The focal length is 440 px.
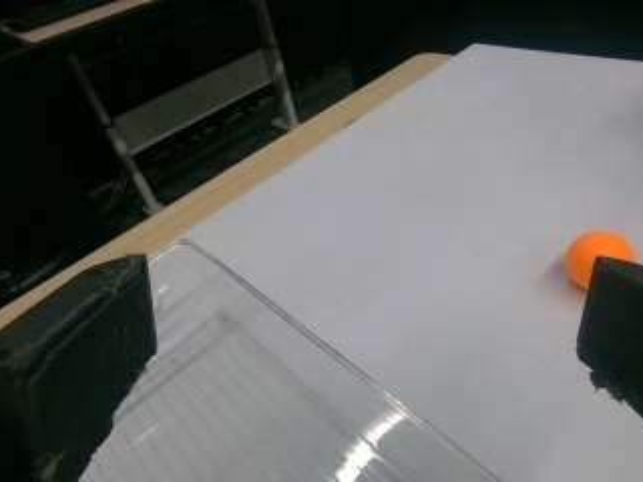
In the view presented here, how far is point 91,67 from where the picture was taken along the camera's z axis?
58.96 inches

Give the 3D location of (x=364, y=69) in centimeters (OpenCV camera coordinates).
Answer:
(15.4, -61.3, 155.2)

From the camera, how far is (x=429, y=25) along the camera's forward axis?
112.8 centimetres

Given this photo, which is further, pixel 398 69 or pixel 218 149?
pixel 218 149

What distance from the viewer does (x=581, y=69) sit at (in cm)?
54.2

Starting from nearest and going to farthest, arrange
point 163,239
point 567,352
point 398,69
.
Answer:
1. point 567,352
2. point 163,239
3. point 398,69

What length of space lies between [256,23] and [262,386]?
1917 mm

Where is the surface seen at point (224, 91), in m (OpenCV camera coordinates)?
(-0.412, -0.633, 1.848)

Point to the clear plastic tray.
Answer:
(234, 400)

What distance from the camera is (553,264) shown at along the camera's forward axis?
0.32 meters

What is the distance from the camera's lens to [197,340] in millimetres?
336

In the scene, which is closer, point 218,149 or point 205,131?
point 218,149

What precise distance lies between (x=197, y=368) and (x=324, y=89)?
2301mm

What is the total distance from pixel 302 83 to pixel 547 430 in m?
2.43

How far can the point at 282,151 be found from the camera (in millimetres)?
566

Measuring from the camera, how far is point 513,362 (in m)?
0.27

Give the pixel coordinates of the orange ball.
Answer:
[587,250]

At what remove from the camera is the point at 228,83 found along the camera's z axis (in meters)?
1.84

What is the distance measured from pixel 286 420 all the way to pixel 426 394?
89 mm
